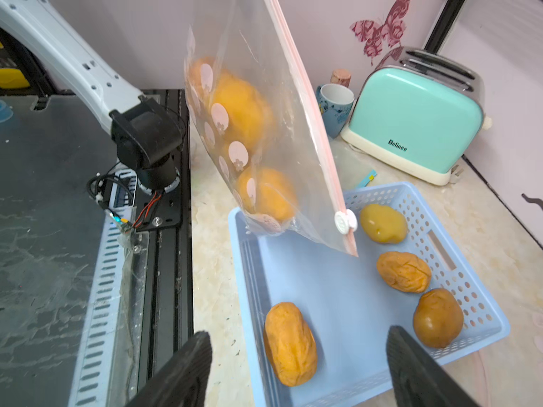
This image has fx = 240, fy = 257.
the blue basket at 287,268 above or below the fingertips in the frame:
above
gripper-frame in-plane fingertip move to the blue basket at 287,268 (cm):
2.3 left / 18.0 down
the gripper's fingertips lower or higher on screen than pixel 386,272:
lower
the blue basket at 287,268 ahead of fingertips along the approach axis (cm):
25.6
